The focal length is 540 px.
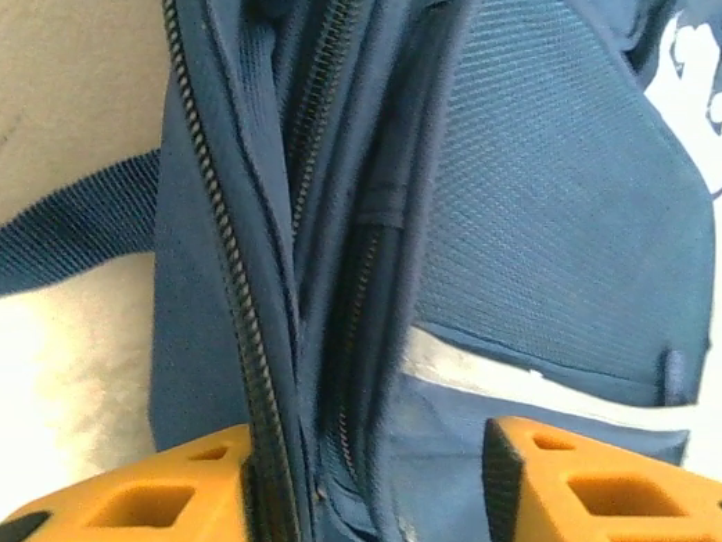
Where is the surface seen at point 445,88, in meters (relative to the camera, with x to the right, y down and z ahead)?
(0.020, -0.043, 0.124)

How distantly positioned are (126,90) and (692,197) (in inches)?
9.23

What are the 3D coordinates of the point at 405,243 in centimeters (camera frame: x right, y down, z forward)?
(1.0, -0.6, 12.0)

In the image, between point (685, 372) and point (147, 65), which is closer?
point (147, 65)

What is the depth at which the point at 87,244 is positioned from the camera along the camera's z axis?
14.0cm

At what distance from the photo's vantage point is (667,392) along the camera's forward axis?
24.6 centimetres

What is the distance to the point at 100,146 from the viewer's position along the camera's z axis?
0.136 m

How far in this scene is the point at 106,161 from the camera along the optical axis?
138mm

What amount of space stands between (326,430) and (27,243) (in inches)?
3.32

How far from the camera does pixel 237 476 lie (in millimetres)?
74

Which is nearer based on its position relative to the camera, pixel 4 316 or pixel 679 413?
pixel 4 316

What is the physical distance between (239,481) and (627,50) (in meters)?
0.213

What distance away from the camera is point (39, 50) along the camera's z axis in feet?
0.400

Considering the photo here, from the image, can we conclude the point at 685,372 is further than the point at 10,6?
Yes

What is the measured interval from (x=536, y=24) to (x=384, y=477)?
12.5 cm

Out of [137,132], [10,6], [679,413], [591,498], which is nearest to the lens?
[591,498]

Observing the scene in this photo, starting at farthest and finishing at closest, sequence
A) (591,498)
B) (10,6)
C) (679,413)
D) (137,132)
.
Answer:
1. (679,413)
2. (137,132)
3. (10,6)
4. (591,498)

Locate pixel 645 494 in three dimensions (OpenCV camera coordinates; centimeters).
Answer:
(3.6, 2.8, 6.8)

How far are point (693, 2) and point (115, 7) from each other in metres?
0.229

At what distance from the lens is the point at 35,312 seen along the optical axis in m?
0.136

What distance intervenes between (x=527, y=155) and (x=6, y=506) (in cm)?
16.9

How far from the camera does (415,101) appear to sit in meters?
0.123

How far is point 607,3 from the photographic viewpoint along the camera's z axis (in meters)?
0.184
